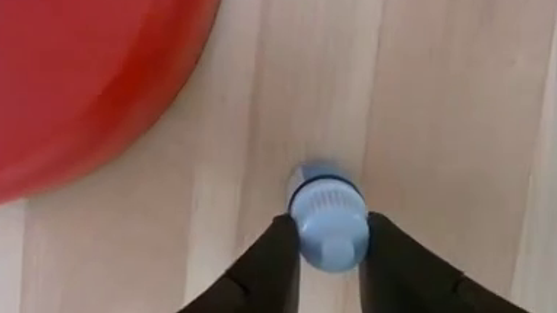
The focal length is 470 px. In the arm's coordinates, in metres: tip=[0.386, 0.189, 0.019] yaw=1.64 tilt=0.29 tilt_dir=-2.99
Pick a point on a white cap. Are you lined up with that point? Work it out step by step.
White cap: pixel (327, 203)
Where the gripper would land: (331, 234)
Offset right in the image ≈ -0.001 m
Offset up in the image ≈ 0.008 m
Image right, in the arm's axes = (cos(yaw), sin(yaw)) = (cos(1.64), sin(1.64)) = (-0.069, 0.998)
Image up, in the arm's axes = (-sin(yaw), cos(yaw)) = (-0.998, -0.069)
Move = offset right · image right + offset up · image up = -0.001 · (-0.069, 0.998) + 0.008 · (-0.998, -0.069) = (-0.008, -0.002) m
New position = tip + move = (0.386, 0.189) + (-0.008, -0.002) = (0.378, 0.187) m
Distance to move = √((-0.008)² + (-0.002)²) = 0.008 m
Lined up (within 0.02 m)? 0.008 < 0.02, so yes
